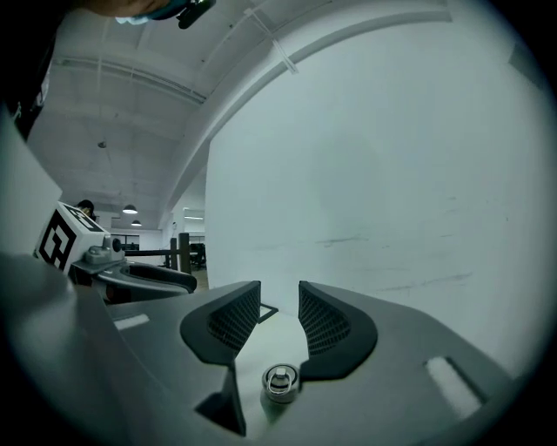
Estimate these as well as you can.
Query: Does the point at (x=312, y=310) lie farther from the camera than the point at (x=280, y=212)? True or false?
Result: false
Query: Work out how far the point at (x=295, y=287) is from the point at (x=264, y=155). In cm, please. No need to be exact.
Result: 61 centimetres
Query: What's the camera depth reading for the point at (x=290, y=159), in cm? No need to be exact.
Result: 51 centimetres
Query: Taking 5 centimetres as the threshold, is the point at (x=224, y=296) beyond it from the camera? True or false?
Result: true
